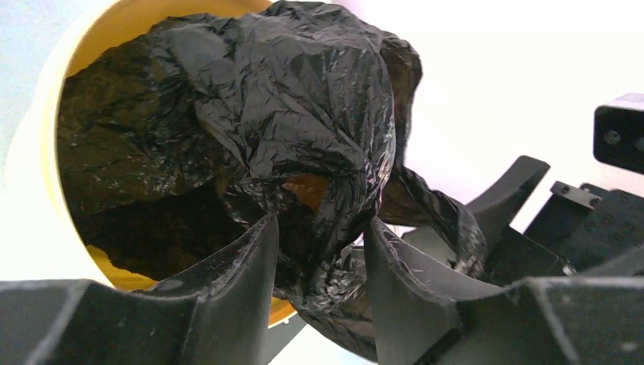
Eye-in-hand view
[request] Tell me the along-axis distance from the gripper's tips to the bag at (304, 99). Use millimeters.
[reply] Looks like 22 mm.
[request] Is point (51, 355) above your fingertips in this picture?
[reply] No.
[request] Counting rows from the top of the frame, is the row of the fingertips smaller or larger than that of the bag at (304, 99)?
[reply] The row number is larger for the fingertips.
